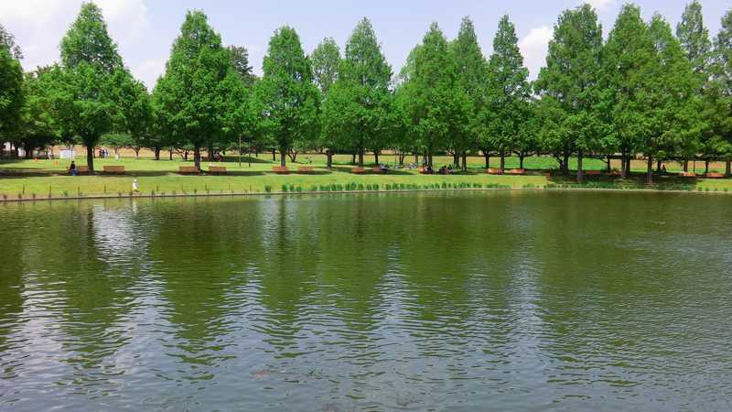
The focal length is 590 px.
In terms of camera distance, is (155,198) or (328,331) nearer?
(328,331)

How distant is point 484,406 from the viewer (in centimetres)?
1374

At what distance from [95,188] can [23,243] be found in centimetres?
3392

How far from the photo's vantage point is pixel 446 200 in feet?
222

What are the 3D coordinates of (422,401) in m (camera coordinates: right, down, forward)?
(1.33, 4.61, 13.96)

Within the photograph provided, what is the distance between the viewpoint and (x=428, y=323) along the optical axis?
19953mm

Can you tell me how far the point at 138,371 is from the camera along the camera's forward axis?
51.5 feet

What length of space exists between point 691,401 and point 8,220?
47339 mm

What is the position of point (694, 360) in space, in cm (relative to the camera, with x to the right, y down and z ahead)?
(928, 436, 1675)

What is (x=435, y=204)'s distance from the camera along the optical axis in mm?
63062

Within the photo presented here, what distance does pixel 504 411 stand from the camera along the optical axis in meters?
13.5

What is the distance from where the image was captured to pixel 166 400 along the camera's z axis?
14.0 meters

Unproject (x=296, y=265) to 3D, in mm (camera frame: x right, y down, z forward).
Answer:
(-3443, 2987, 29516)

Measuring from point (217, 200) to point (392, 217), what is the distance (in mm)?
22807

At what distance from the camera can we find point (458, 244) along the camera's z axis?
36031 mm

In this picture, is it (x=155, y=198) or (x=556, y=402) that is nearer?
(x=556, y=402)

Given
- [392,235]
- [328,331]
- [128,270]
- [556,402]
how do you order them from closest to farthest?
[556,402], [328,331], [128,270], [392,235]

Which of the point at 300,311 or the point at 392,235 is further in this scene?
the point at 392,235

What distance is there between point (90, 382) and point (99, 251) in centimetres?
1960

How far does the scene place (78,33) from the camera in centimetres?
7788

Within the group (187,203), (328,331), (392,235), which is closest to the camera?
(328,331)

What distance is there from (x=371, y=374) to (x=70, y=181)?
63.0 metres

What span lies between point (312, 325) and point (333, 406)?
6.18m
